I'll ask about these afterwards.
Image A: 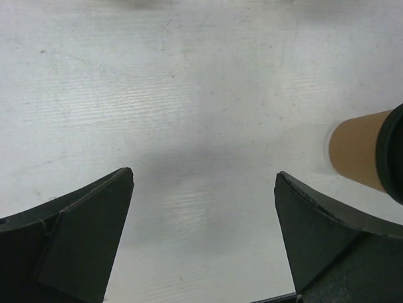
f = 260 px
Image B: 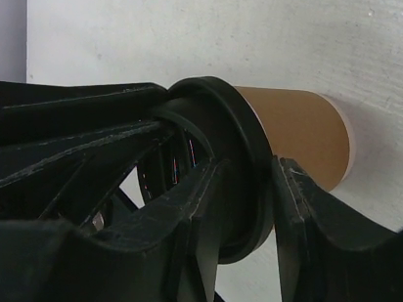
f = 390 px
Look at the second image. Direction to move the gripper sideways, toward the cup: right.
